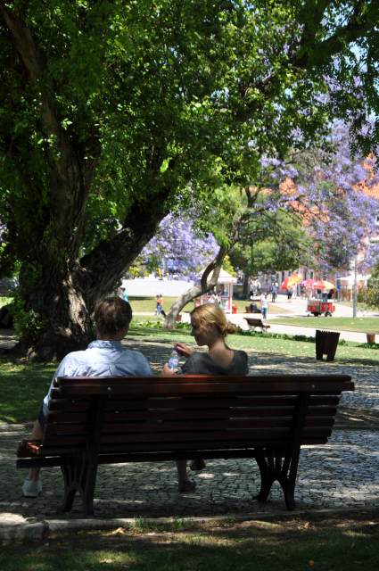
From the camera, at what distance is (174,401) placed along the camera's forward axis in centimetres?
557

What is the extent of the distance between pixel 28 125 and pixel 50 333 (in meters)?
4.16

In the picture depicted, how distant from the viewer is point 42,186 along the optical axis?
16875 mm

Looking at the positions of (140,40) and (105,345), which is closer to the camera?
(105,345)

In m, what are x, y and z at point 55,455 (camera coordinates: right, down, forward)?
(-0.75, 0.96, 5.41)

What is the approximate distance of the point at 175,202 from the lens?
19219 millimetres

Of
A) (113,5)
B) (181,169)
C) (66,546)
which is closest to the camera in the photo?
(66,546)

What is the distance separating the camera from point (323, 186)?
36.6 metres

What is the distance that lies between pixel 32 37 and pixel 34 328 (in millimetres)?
5386

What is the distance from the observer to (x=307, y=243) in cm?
3906

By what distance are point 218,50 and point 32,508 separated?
13.9 metres

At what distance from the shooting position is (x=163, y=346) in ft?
81.2

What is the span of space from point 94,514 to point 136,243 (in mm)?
13162

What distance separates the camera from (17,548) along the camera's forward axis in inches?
191

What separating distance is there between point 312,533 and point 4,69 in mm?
12954

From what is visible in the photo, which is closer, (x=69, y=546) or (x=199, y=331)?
(x=69, y=546)

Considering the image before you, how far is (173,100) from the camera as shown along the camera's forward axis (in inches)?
645

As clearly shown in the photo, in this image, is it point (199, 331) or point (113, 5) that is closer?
point (199, 331)

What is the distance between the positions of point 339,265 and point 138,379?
43770mm

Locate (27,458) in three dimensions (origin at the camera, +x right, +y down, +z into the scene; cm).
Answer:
(-93, 99, 551)

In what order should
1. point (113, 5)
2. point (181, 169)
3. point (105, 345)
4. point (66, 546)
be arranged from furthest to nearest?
point (181, 169) → point (113, 5) → point (105, 345) → point (66, 546)

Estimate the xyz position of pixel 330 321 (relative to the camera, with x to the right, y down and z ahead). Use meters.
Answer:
(8.14, 2.09, 55.56)

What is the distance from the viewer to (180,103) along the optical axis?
16.4 m
